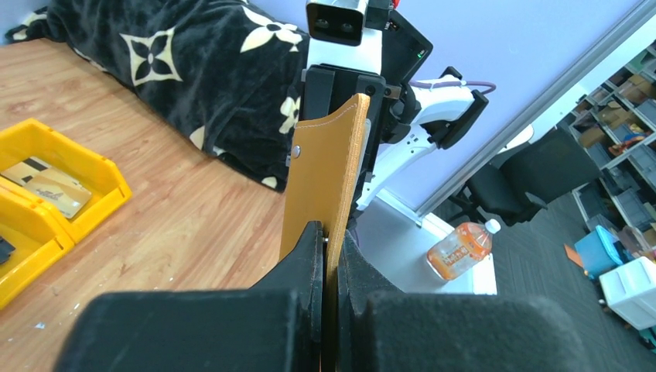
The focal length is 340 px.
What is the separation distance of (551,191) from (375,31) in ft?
7.96

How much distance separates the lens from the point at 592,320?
2.82 meters

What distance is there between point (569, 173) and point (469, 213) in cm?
70.6

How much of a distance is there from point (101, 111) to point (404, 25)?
667 millimetres

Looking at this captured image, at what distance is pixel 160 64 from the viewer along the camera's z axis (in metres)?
0.67

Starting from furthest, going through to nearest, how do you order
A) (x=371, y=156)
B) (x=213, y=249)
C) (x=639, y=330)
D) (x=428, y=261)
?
1. (x=639, y=330)
2. (x=428, y=261)
3. (x=213, y=249)
4. (x=371, y=156)

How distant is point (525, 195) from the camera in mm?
2171

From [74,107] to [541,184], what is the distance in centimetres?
252.8

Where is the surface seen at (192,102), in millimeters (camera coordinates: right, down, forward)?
(-291, -178, 684)

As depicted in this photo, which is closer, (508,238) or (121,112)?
(121,112)

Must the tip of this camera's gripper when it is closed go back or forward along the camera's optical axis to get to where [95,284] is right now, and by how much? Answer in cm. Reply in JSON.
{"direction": "forward", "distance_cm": 33.8}

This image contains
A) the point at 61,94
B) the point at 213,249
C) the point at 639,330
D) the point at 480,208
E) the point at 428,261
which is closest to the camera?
the point at 213,249

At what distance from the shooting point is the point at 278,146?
2.473 ft

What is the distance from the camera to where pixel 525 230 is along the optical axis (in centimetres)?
327.7

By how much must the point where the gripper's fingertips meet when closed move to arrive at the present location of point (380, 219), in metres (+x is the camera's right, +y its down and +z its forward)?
(0.130, 0.064, 0.770)

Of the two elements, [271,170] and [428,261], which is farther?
[428,261]

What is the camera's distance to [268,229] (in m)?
0.71

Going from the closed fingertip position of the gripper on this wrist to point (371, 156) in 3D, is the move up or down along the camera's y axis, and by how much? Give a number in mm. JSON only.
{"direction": "up", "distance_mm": 48}

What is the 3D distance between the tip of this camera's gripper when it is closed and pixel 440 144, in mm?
507

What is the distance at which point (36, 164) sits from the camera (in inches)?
21.32

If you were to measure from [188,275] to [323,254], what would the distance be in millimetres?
527

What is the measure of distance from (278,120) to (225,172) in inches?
6.62

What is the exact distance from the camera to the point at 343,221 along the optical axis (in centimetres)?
11.3

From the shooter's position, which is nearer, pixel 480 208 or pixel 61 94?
pixel 61 94

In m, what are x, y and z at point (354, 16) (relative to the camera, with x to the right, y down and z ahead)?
(0.015, -0.122, 0.236)

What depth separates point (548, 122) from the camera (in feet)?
10.32

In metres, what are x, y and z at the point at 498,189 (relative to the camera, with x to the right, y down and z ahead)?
(1.188, 0.000, 2.399)
